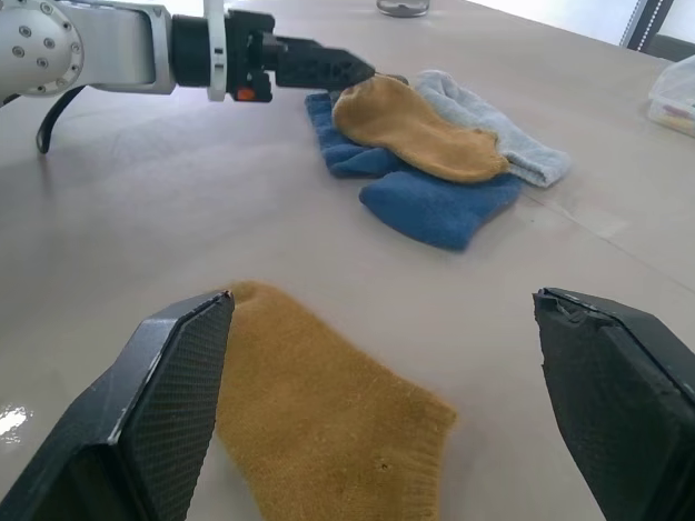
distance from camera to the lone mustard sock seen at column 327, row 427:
18.4 centimetres.
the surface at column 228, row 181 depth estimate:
33.2 centimetres.
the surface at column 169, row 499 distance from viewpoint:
6.6 centimetres.
